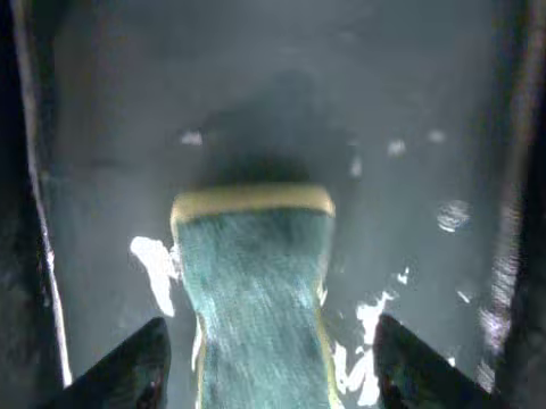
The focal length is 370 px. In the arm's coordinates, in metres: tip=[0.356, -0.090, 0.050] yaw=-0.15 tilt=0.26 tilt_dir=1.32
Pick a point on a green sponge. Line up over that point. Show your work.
Green sponge: at (256, 295)
Spot straight below the gripper: (270, 298)
Gap right in the image ≈ -0.004 m
Gap up in the image ≈ 0.000 m
Image right, in the arm's axes = (cos(yaw), sin(yaw)) = (cos(-0.15), sin(-0.15)) = (0.989, -0.149)
Image up, in the arm's axes = (-sin(yaw), cos(yaw)) = (0.149, 0.989)
Move = gap right * image right + gap up * image up = -0.004 * (0.989, -0.149) + 0.000 * (0.149, 0.989) = (-0.004, 0.001) m
Goal = tip + move = (0.356, -0.090) + (-0.004, 0.001) = (0.352, -0.089) m
Length of the move = sqrt((-0.004)^2 + 0.001^2) = 0.004 m
Already lined up (within 0.02 m)? 0.004 < 0.02, so yes
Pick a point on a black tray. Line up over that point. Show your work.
Black tray: at (251, 91)
Spot straight below the gripper: (270, 298)
Gap right in the image ≈ -0.007 m
Gap up in the image ≈ 0.066 m
Image right, in the arm's axes = (cos(yaw), sin(yaw)) = (cos(-0.15), sin(-0.15)) = (0.989, -0.149)
Image up, in the arm's axes = (-sin(yaw), cos(yaw)) = (0.149, 0.989)
Move = gap right * image right + gap up * image up = -0.007 * (0.989, -0.149) + 0.066 * (0.149, 0.989) = (0.003, 0.066) m
Goal = tip + move = (0.356, -0.090) + (0.003, 0.066) = (0.359, -0.024) m
Length of the move = sqrt(0.003^2 + 0.066^2) = 0.066 m
Already lined up (within 0.02 m)? 0.066 >= 0.02, so no
